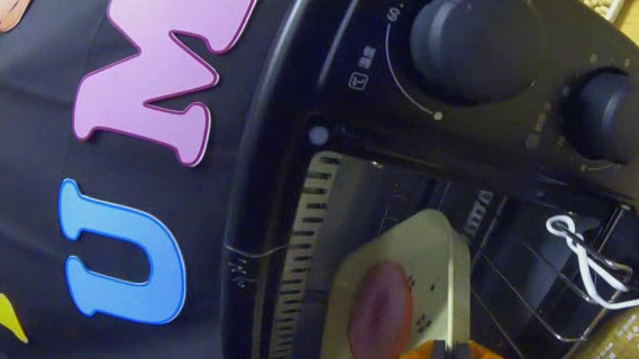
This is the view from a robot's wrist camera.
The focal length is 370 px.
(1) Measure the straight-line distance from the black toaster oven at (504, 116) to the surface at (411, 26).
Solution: 43 mm
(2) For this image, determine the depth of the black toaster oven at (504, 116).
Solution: 101 mm
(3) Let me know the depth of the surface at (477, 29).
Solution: 83 mm
